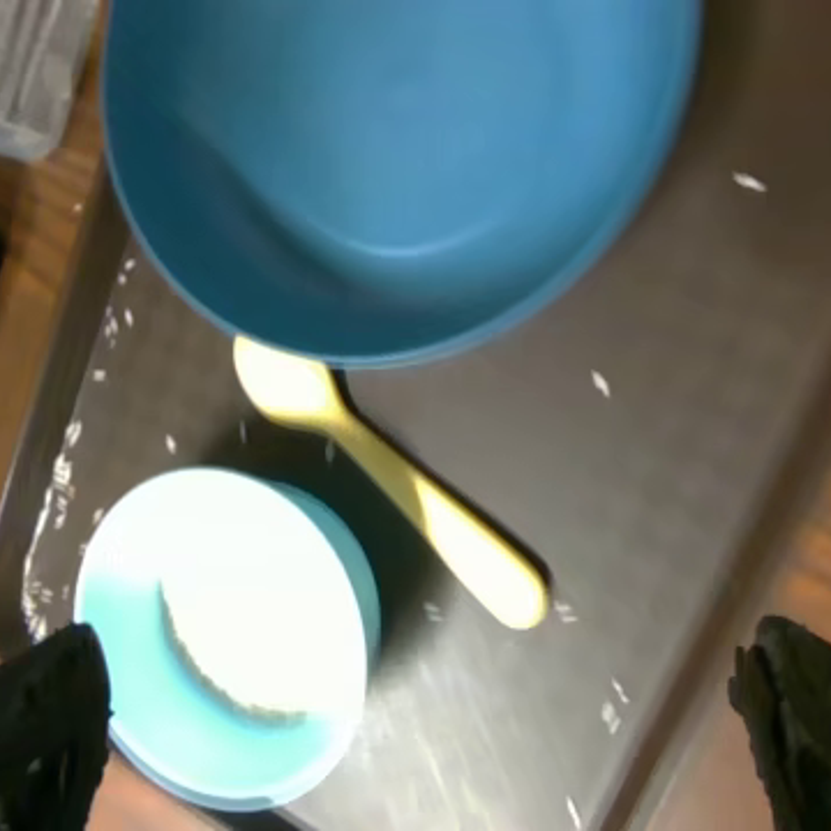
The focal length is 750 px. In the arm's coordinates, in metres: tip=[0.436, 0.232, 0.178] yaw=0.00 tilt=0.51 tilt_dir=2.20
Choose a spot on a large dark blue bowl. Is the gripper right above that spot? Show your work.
Large dark blue bowl: pixel (388, 153)
Where the gripper would land: (573, 499)
Gap right in the image ≈ -0.070 m
Gap up in the image ≈ 0.129 m
Image right, in the arm's axes = (cos(yaw), sin(yaw)) = (cos(0.00), sin(0.00)) = (1.000, 0.000)
Image up, in the arm's axes = (-sin(yaw), cos(yaw)) = (0.000, 1.000)
Move = gap right × image right + gap up × image up = -0.070 × (1.000, 0.000) + 0.129 × (0.000, 1.000) = (-0.070, 0.129) m
New position = tip + move = (0.436, 0.232) + (-0.070, 0.129) = (0.366, 0.361) m
Length of the move = √((-0.070)² + 0.129²) = 0.147 m
Lined up (within 0.02 m)? 0.147 ≥ 0.02, so no
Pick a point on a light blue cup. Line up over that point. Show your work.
Light blue cup: pixel (236, 760)
Where the gripper would land: (573, 499)
Gap right in the image ≈ -0.122 m
Gap up in the image ≈ -0.103 m
Image right, in the arm's axes = (cos(yaw), sin(yaw)) = (cos(0.00), sin(0.00)) = (1.000, 0.000)
Image up, in the arm's axes = (-sin(yaw), cos(yaw)) = (0.000, 1.000)
Move = gap right × image right + gap up × image up = -0.122 × (1.000, 0.000) + (-0.103) × (0.000, 1.000) = (-0.122, -0.103) m
New position = tip + move = (0.436, 0.232) + (-0.122, -0.103) = (0.314, 0.129) m
Length of the move = √((-0.122)² + (-0.103)²) = 0.160 m
Lined up to begin with (within 0.02 m)? 0.160 ≥ 0.02, so no
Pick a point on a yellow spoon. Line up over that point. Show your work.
Yellow spoon: pixel (287, 382)
Where the gripper would land: (573, 499)
Gap right in the image ≈ -0.111 m
Gap up in the image ≈ 0.042 m
Image right, in the arm's axes = (cos(yaw), sin(yaw)) = (cos(0.00), sin(0.00)) = (1.000, 0.000)
Image up, in the arm's axes = (-sin(yaw), cos(yaw)) = (0.000, 1.000)
Move = gap right × image right + gap up × image up = -0.111 × (1.000, 0.000) + 0.042 × (0.000, 1.000) = (-0.111, 0.042) m
New position = tip + move = (0.436, 0.232) + (-0.111, 0.042) = (0.325, 0.274) m
Length of the move = √((-0.111)² + 0.042²) = 0.119 m
Lined up to begin with (within 0.02 m)? 0.119 ≥ 0.02, so no
